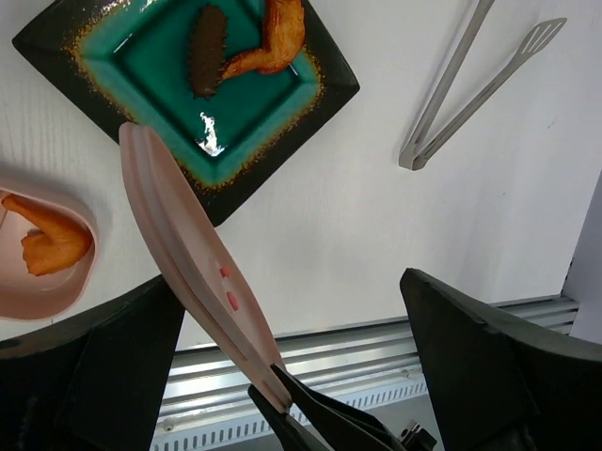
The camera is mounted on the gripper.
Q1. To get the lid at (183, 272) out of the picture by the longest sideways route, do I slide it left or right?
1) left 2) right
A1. 2)

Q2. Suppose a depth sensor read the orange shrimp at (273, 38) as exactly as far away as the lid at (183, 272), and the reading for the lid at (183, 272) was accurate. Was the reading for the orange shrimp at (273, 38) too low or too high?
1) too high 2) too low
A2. 2)

